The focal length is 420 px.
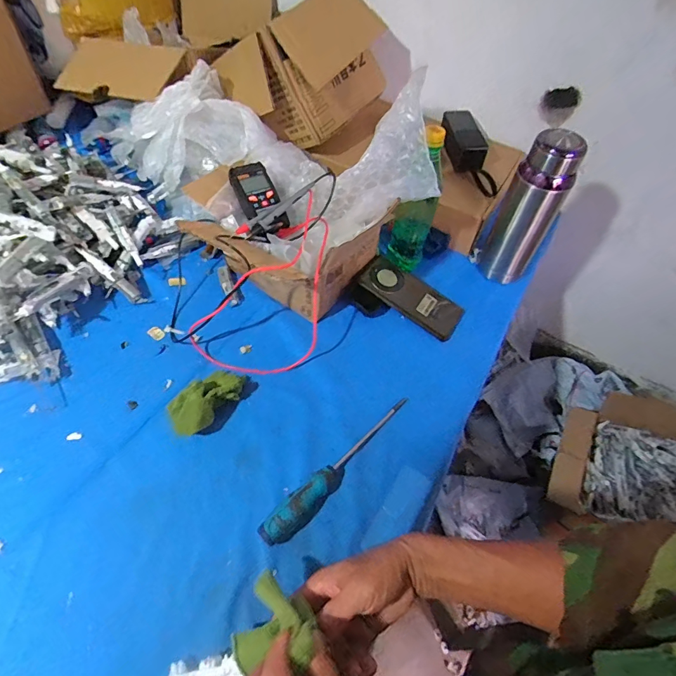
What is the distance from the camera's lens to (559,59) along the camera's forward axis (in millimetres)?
693

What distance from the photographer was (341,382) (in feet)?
1.91

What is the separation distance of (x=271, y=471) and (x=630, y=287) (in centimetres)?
96.7

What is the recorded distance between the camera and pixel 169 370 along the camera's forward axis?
589 millimetres

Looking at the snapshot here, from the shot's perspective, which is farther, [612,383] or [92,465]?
[612,383]

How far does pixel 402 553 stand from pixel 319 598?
8.8 cm

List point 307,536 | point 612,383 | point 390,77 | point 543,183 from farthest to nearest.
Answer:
point 612,383 > point 390,77 > point 543,183 > point 307,536

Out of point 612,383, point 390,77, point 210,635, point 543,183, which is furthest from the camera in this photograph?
point 612,383

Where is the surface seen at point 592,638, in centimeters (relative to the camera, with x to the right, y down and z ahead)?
(21.2, 25.0, 35.2)

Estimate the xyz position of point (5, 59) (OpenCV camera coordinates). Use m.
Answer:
(-0.594, -0.497, 0.756)

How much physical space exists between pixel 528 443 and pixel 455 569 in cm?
77.7

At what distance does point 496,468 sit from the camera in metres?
1.07

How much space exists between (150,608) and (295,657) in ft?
0.64

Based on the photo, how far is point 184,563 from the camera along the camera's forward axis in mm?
450

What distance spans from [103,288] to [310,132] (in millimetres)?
422

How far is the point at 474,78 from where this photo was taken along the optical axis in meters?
0.90

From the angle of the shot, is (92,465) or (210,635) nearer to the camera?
(210,635)

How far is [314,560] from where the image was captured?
45.9 cm

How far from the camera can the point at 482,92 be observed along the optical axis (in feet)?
2.94

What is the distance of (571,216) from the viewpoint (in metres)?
0.91

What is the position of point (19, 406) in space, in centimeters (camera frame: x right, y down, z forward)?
(-40.9, 8.8, 54.5)

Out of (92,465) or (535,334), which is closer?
(92,465)

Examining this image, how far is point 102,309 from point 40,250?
0.367 ft
